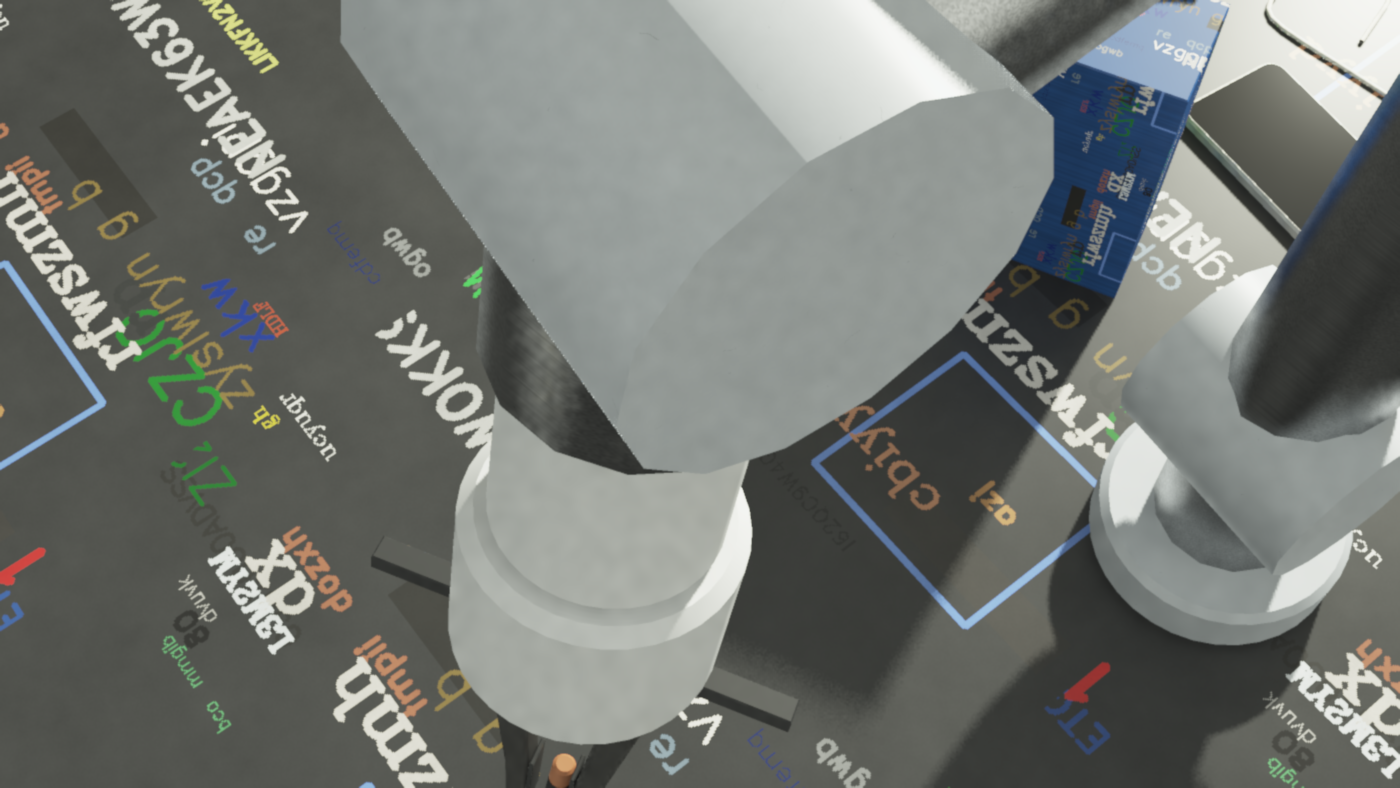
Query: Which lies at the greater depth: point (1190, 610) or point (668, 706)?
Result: Point (1190, 610).
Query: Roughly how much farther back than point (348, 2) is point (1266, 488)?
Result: 15.4 in.
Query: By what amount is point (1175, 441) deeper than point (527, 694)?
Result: 12.4 in.
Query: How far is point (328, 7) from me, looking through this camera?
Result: 41.0 in.
